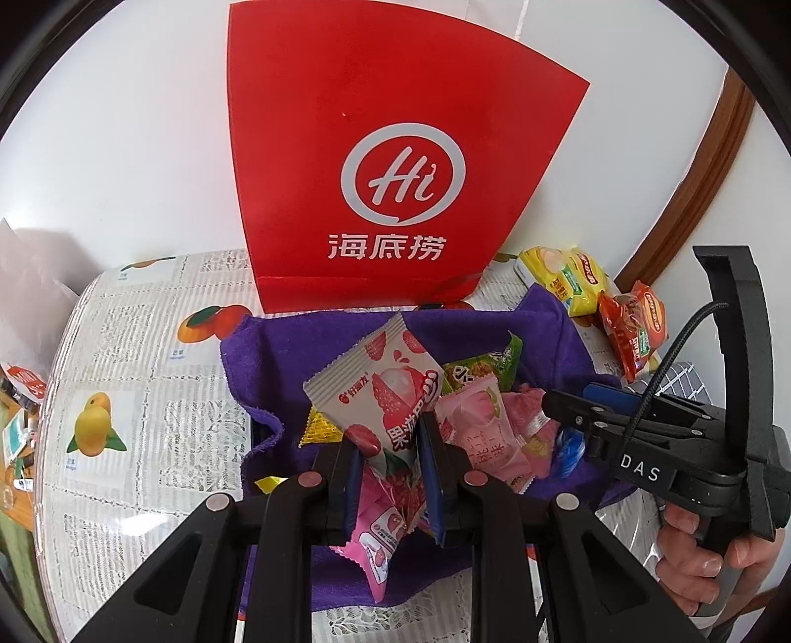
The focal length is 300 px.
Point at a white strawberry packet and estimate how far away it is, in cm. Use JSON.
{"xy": [374, 391], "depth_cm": 11.1}
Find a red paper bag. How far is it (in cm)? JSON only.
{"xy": [394, 137], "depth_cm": 15.1}
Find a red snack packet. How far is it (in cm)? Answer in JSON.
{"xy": [633, 318], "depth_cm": 31.7}
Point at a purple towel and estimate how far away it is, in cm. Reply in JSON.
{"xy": [270, 355], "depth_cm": 23.1}
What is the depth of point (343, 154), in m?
0.16
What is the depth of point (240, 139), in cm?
13.2
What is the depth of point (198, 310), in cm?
27.1
